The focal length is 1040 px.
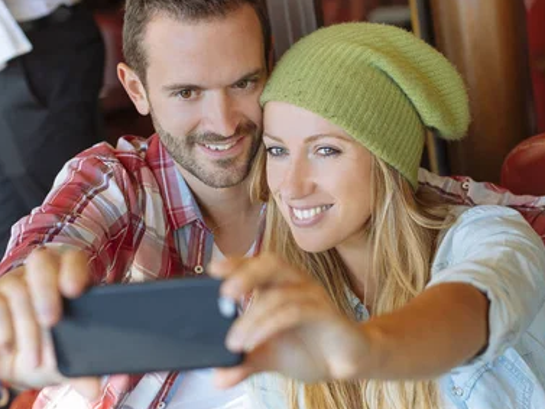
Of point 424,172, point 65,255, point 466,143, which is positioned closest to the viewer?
point 65,255

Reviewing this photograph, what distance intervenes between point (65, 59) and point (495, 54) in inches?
41.7

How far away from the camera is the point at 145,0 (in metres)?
1.74

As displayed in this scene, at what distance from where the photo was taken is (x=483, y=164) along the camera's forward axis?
2.10 meters

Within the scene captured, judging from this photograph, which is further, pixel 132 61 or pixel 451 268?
pixel 132 61

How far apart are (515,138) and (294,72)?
30.4 inches

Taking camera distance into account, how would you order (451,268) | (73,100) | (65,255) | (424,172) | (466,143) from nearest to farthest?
(65,255) → (451,268) → (424,172) → (466,143) → (73,100)

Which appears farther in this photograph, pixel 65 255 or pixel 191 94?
pixel 191 94

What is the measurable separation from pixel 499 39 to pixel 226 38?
2.16ft

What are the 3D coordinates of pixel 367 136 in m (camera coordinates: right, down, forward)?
(0.13, -0.09, 1.42)

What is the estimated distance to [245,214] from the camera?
1843mm

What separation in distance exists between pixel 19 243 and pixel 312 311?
2.26 feet

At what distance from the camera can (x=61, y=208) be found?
1574mm

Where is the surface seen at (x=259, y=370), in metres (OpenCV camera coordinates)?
(-0.01, 0.15, 0.92)

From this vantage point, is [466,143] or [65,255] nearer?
[65,255]

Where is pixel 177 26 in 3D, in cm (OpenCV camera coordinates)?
(-16, -29, 169)

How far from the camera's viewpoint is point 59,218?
5.06ft

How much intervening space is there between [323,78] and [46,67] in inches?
49.6

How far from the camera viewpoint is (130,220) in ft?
5.64

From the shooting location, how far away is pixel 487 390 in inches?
51.9

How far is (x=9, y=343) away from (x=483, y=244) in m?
0.60

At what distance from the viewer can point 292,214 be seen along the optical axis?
1.48m

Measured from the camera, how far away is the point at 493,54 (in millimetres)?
2063
